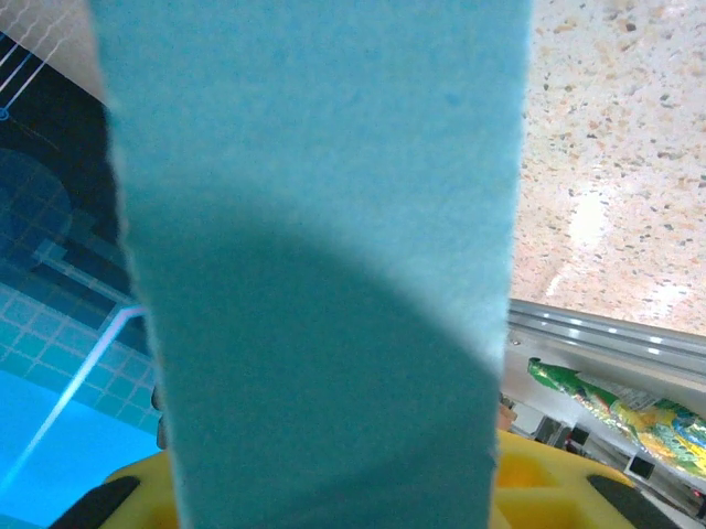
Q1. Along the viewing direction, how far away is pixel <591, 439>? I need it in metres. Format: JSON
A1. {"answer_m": 0.769}

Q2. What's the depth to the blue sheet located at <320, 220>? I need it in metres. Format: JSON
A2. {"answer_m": 0.047}

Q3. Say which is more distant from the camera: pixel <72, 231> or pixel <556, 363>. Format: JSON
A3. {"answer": "pixel <72, 231>"}

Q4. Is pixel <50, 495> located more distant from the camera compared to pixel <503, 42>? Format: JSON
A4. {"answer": true}

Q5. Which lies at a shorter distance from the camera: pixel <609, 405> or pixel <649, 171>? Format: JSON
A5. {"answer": "pixel <649, 171>"}

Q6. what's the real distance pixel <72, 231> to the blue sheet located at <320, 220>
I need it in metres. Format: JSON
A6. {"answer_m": 0.742}

